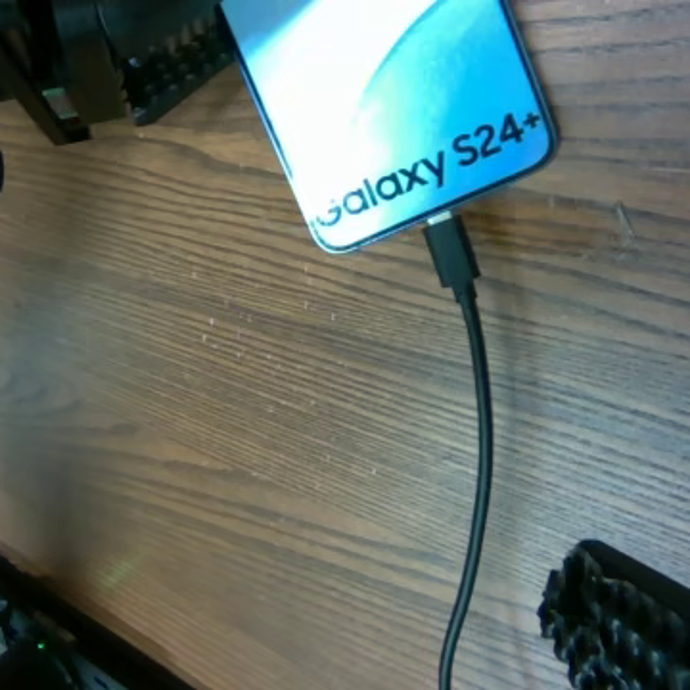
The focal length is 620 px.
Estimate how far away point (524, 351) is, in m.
0.209
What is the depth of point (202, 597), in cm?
37.8
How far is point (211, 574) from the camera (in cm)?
36.2
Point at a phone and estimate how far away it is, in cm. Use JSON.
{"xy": [395, 89], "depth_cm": 18.3}
